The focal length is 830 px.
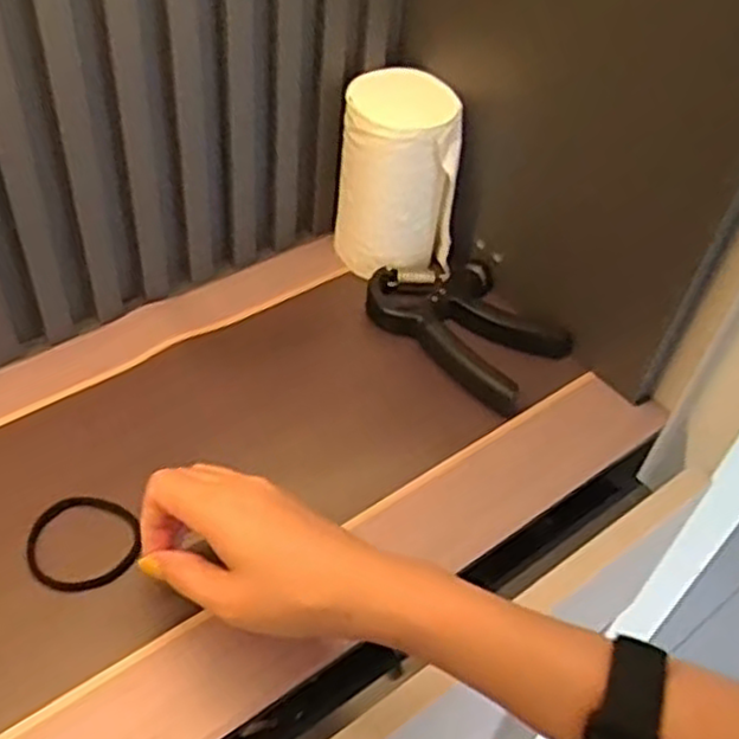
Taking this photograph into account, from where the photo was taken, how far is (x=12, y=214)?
48.4 centimetres

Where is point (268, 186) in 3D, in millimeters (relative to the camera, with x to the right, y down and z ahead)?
(-75, -134, 606)

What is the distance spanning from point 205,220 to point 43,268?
117 millimetres

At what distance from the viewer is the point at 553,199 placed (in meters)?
0.595

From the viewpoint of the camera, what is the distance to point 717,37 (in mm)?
447

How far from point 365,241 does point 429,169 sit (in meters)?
0.081

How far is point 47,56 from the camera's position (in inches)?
17.25

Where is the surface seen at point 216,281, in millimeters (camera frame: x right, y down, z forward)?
(-114, -65, 613)

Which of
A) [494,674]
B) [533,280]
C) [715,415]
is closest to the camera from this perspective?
[494,674]

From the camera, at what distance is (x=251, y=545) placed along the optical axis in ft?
1.197

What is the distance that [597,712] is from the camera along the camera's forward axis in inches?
13.37

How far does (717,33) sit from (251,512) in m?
0.348

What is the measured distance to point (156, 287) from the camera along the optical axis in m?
0.593

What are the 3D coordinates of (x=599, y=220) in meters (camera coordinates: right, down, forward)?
(0.158, -0.102, 0.575)

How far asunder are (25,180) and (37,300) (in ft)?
0.290

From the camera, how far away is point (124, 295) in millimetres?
579

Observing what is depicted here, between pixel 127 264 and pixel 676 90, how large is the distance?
0.365 metres

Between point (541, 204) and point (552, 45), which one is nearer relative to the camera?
point (552, 45)

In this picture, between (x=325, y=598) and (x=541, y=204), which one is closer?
(x=325, y=598)

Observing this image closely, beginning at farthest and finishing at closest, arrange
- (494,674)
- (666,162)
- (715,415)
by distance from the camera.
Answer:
1. (715,415)
2. (666,162)
3. (494,674)

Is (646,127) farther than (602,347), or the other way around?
(602,347)

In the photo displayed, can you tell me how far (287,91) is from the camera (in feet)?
1.829

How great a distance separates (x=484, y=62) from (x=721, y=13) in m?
0.181
